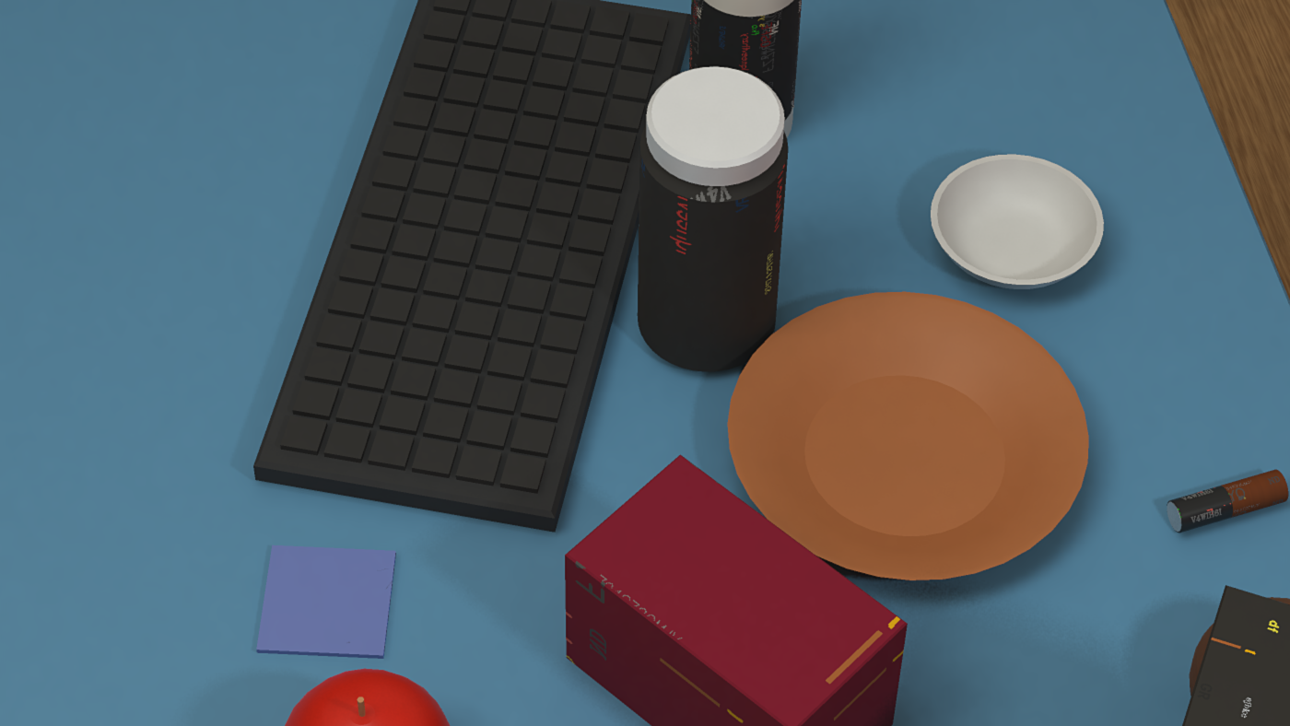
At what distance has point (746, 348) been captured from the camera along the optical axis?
1.31 m

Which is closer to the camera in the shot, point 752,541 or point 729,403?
point 752,541

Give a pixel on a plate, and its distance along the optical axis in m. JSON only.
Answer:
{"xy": [908, 436], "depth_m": 1.292}

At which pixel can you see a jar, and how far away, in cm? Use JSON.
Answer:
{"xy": [710, 217], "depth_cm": 123.0}

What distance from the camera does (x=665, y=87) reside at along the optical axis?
123.5cm

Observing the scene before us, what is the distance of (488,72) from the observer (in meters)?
1.41

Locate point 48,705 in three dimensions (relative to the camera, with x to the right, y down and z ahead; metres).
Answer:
(-0.239, 0.137, 1.208)

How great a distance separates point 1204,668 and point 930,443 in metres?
0.28

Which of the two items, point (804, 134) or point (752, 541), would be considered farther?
point (804, 134)

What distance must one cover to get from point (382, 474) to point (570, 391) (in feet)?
0.30

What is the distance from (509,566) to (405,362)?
0.11 meters

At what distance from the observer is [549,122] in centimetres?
138.5

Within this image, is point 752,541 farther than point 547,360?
No

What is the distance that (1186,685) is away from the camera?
1.22 meters

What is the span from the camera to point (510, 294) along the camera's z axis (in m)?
1.33

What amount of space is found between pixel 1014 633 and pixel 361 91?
0.41m

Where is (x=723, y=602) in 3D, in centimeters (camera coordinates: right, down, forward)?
(3.0, 9.2, 115.3)

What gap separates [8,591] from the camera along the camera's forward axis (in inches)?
48.90

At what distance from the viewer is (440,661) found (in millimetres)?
1224
